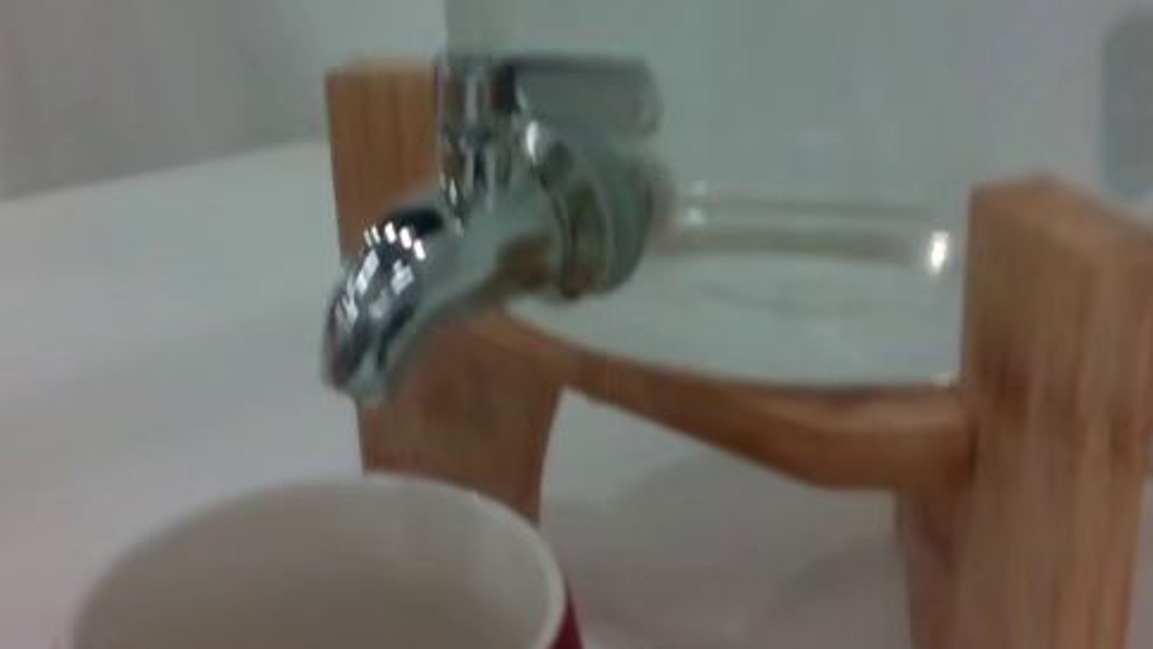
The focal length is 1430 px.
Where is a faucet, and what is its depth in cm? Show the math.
Position in the image: (547, 196)
Endpoints: (413, 193), (617, 285)
Apparent size = sqrt((617 - 413)**2 + (285 - 193)**2) = 224 px
Real size ~ 4.2 cm
Distance from the camera = focal length * real size / apparent size = 1430 * 4.2 / 224 = 26.8 cm
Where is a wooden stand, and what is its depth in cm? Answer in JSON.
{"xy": [1013, 469], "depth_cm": 24.3}
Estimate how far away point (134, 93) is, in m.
1.012
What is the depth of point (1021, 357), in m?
0.236
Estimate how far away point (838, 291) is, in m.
0.261
